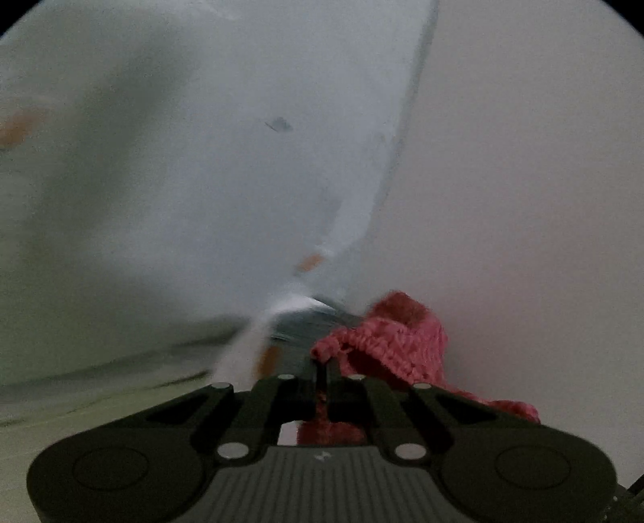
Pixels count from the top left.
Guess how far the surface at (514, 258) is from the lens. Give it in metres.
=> 0.33 metres
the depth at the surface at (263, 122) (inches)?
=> 13 inches
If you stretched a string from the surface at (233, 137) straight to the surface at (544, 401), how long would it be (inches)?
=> 21 inches
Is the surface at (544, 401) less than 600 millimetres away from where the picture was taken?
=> yes
